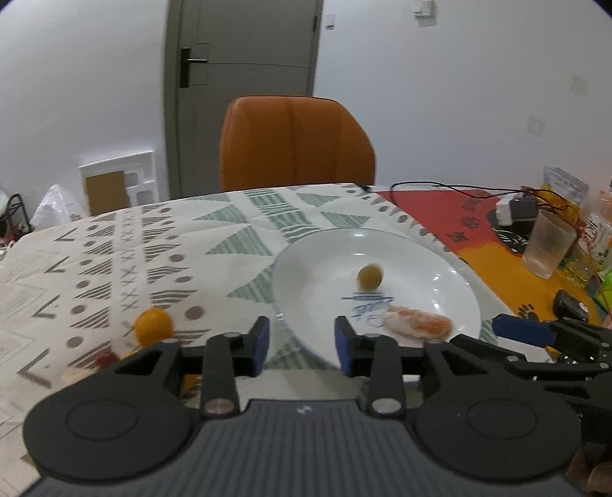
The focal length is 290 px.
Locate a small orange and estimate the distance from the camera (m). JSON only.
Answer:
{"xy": [153, 327], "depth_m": 0.197}

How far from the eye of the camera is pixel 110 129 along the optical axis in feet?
3.843

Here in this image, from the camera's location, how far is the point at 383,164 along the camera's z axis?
3.971 feet

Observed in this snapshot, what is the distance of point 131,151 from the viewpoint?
1300 mm

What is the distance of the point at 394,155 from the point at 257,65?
94.6 cm

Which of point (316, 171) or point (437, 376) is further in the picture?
point (316, 171)

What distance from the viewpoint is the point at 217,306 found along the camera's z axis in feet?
0.853

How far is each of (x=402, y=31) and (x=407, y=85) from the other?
25.7 centimetres

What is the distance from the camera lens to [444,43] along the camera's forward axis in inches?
28.01

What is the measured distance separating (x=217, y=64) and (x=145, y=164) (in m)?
0.685

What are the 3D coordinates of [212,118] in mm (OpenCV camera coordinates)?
(-516, -771, 1415)

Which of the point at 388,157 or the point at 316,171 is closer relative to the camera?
the point at 316,171

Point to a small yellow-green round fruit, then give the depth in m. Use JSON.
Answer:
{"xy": [370, 276], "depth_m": 0.289}

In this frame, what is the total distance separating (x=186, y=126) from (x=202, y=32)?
56.1 centimetres

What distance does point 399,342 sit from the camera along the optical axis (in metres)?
0.241

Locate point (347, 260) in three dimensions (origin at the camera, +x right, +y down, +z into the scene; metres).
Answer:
(0.049, 0.005, 0.322)

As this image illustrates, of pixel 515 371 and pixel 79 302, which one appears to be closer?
pixel 515 371

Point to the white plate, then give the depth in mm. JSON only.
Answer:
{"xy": [306, 268], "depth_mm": 291}

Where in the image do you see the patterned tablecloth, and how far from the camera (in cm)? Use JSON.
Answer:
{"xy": [152, 248], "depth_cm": 32.3}

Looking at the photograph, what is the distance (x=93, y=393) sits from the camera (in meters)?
0.052

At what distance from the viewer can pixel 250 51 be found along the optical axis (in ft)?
4.179
